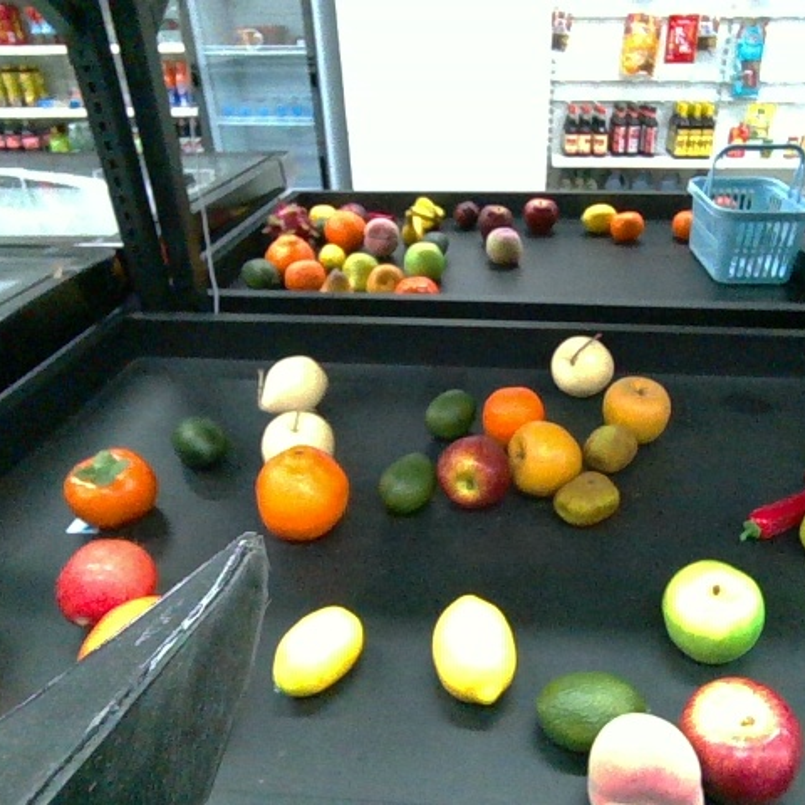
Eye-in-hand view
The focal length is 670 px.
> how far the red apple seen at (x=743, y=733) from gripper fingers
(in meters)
0.444
